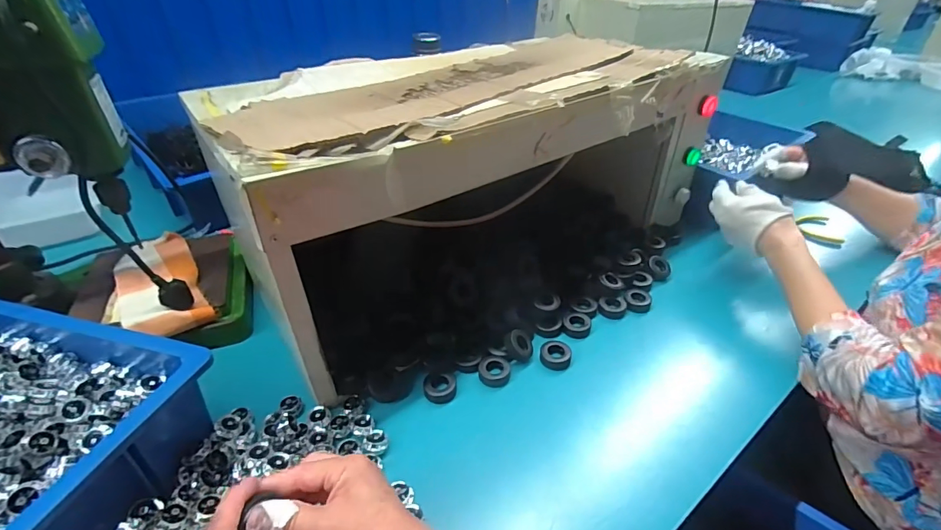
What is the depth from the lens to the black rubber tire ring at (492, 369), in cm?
51.0
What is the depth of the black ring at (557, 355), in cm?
52.9
